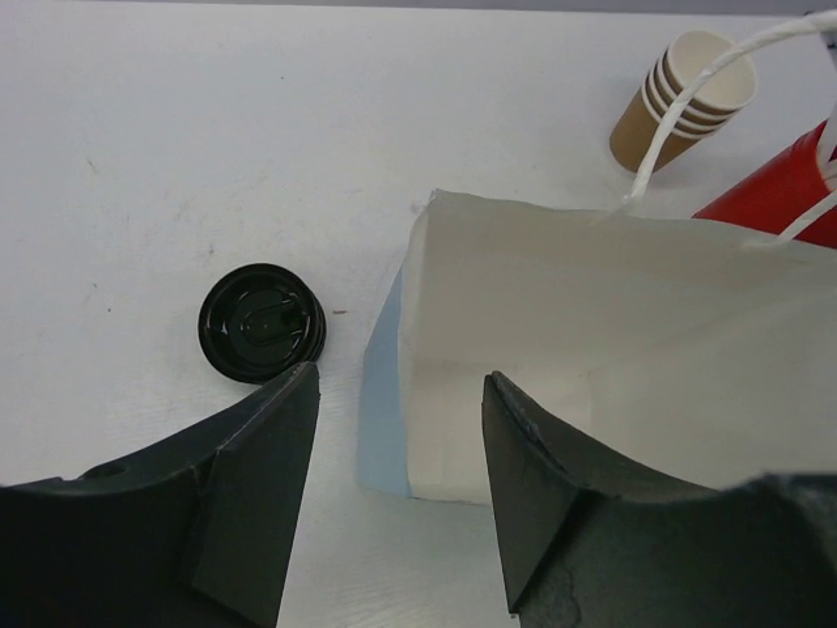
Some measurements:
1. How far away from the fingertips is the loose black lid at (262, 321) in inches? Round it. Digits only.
11
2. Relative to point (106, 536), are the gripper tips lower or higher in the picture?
higher
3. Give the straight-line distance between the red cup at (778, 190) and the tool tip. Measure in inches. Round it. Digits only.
18
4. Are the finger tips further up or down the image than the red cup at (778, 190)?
down
